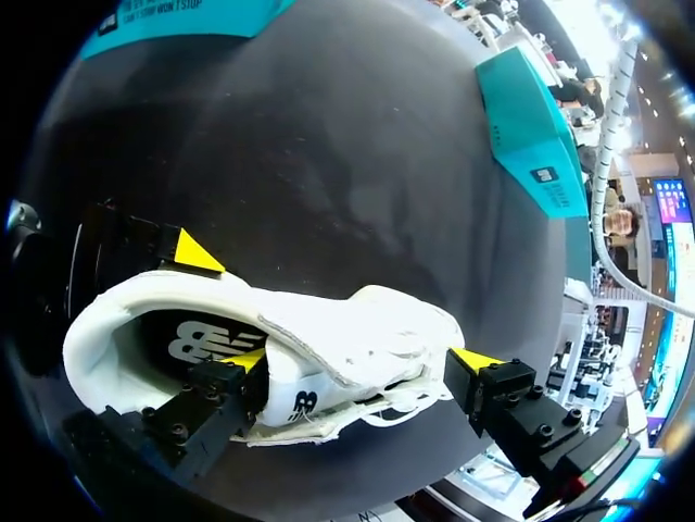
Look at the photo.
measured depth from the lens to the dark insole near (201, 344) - 4.2in
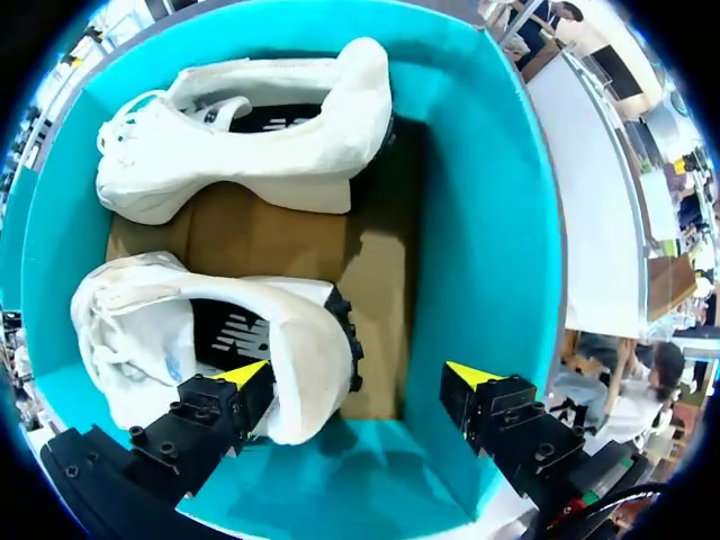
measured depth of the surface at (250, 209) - 7.2in
